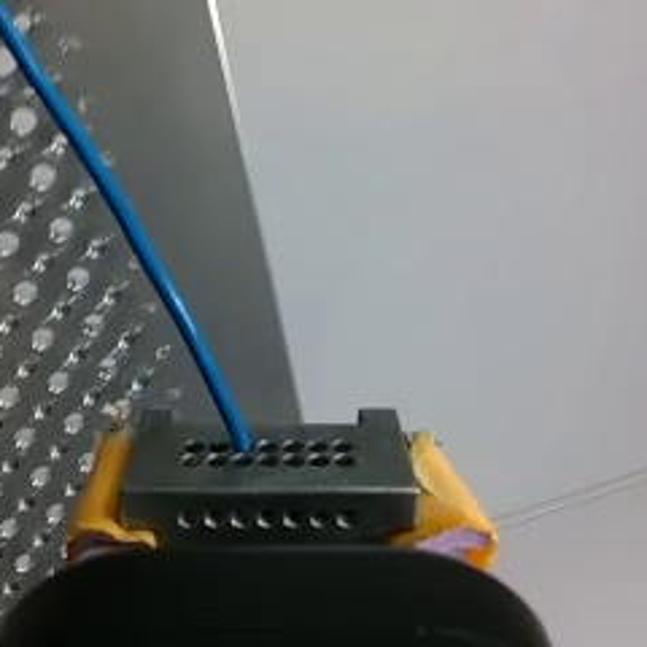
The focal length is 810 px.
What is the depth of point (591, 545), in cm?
121.7
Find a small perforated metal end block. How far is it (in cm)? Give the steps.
Location: (319, 489)
Opposite edges: (125, 480), (413, 476)
Apparent size = sqrt((413 - 125)^2 + (480 - 476)^2) = 288 px
Actual size: about 4.0 cm
Depth = focal length * actual size / apparent size = 810 * 4.0 / 288 = 11.2 cm
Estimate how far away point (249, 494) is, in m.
0.11
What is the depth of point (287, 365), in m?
0.34
